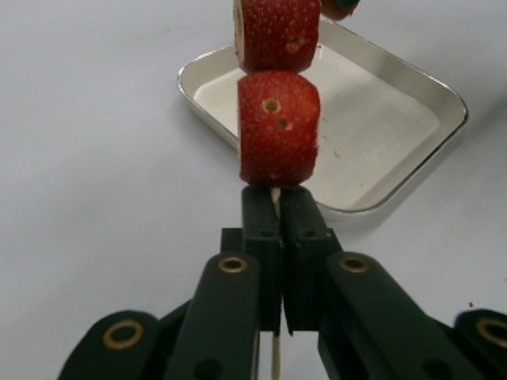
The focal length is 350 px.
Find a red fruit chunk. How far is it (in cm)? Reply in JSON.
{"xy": [278, 97], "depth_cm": 8.5}
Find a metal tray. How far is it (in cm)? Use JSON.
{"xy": [395, 114], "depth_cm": 23.7}
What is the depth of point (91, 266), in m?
0.159
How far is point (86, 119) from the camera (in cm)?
21.5
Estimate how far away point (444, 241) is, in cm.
18.3
